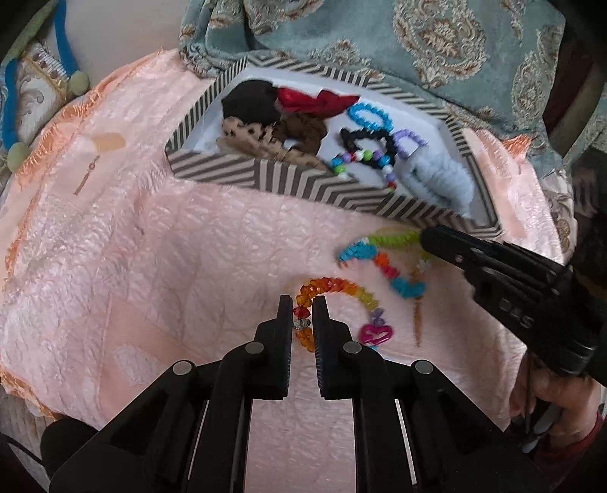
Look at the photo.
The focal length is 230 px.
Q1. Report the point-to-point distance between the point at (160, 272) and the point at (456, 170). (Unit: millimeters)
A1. 275mm.

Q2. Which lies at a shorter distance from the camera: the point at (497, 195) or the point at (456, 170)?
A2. The point at (456, 170).

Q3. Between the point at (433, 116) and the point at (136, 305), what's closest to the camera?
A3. The point at (136, 305).

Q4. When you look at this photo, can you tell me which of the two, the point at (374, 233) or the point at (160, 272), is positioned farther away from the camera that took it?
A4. The point at (374, 233).

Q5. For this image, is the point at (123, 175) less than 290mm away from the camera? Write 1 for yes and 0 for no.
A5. 1

